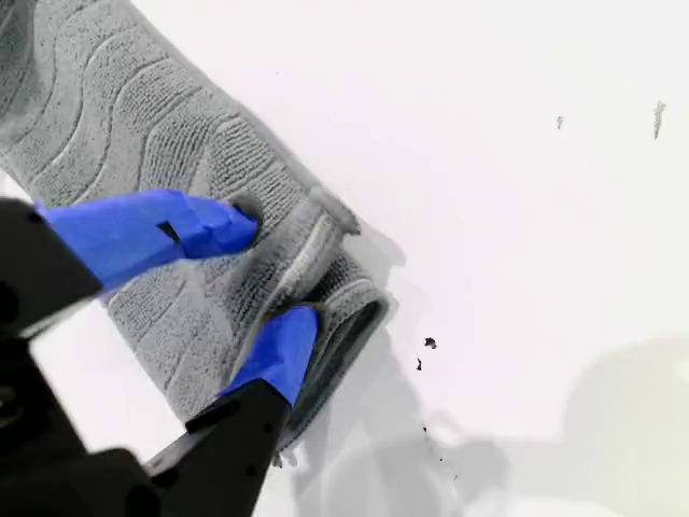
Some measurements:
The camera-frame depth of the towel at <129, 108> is 17 centimetres.
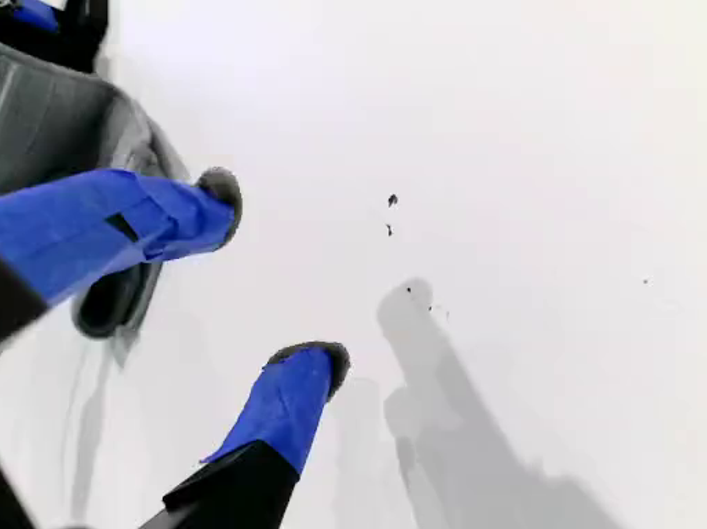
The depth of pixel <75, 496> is 33 centimetres.
